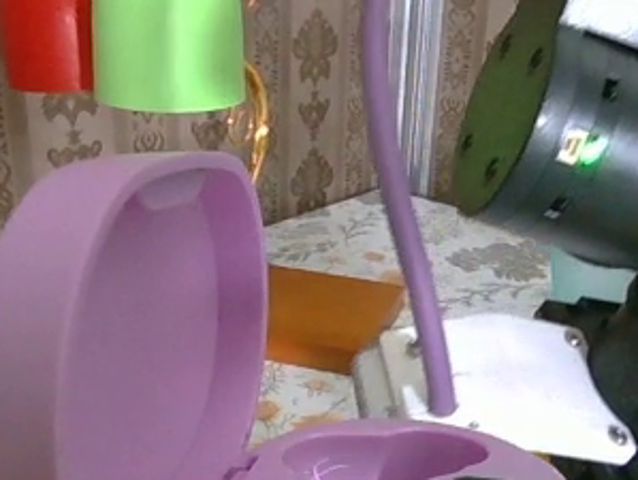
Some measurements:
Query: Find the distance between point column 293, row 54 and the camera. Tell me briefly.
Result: Maybe 81.4 cm.
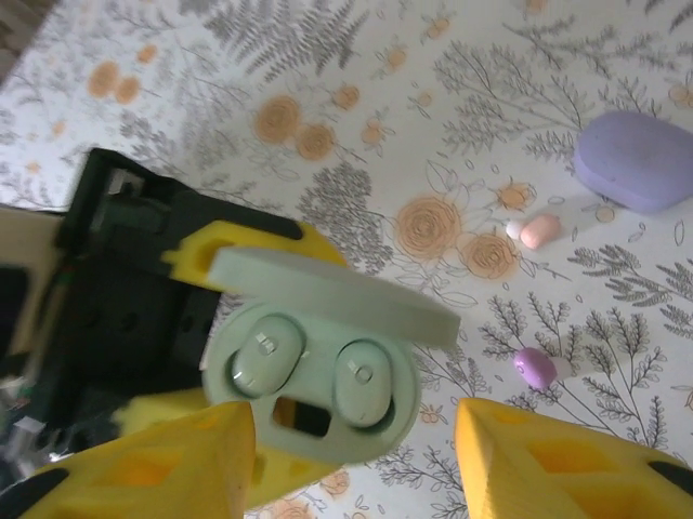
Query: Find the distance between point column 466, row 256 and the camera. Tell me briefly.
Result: Maybe 25.1 cm.
